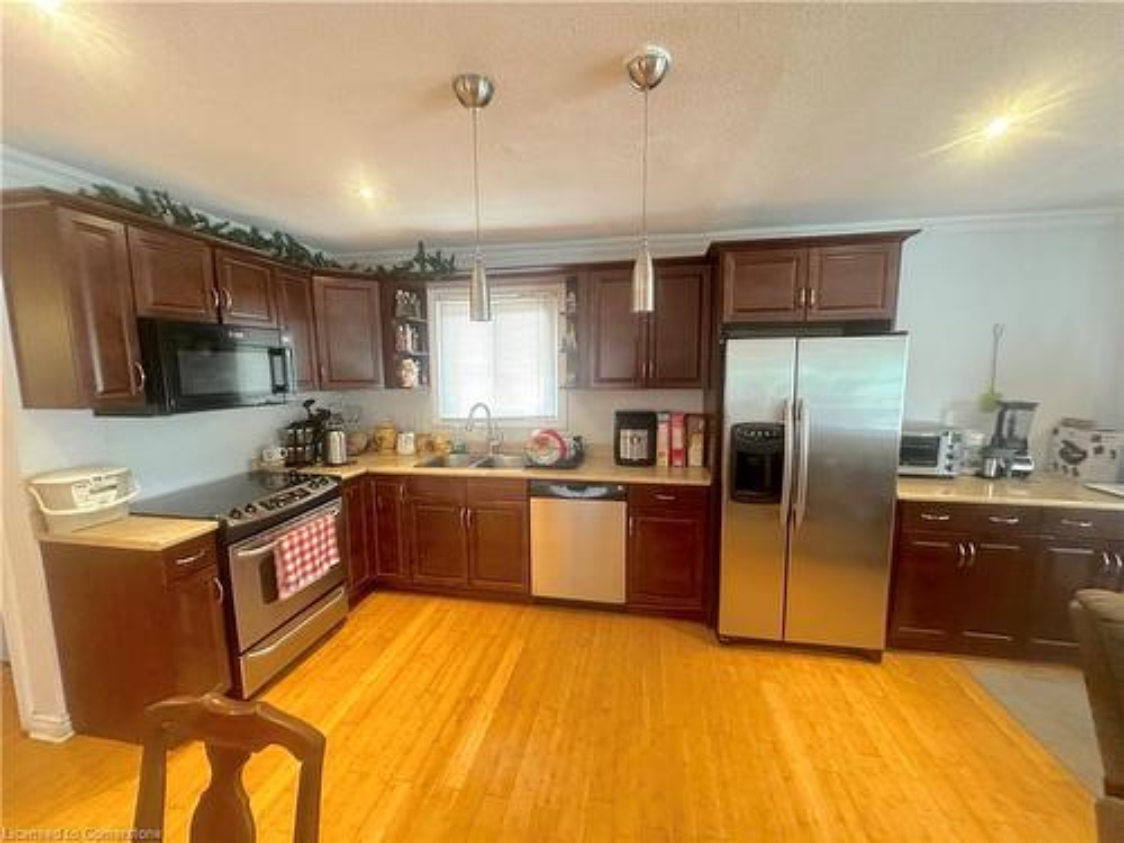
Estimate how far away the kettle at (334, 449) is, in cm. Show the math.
Edges: (335, 428), (336, 466)
Actual span ≈ 26.3 cm
Span in pixels = sqrt((336 - 335)^2 + (466 - 428)^2) = 38 px
Focal length ≈ 460 px
Depth = focal length * actual span / span in pixels = 460 * 26.3 / 38 = 318.4 cm
